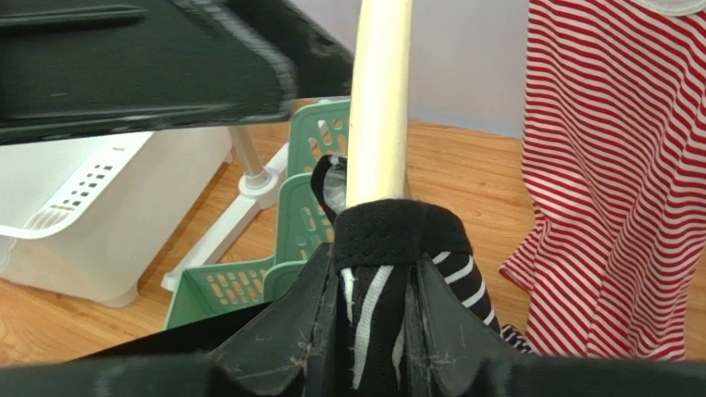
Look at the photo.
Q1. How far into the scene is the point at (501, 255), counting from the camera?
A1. 681 mm.

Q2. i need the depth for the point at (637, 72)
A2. 433 mm.

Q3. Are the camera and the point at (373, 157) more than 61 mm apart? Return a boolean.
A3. True

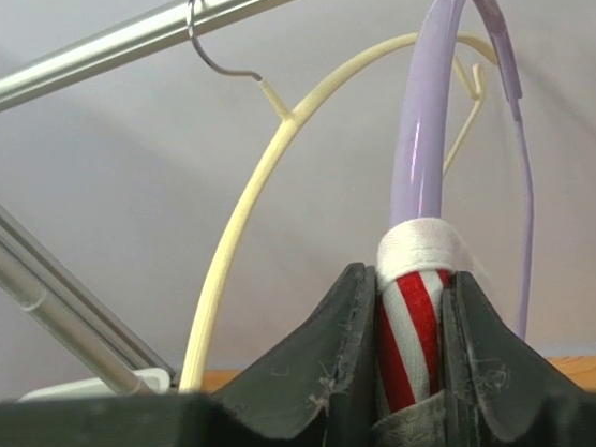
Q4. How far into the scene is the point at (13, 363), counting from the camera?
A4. 996 mm.

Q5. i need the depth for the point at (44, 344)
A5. 1034 mm.

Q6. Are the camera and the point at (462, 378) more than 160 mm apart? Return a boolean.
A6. False

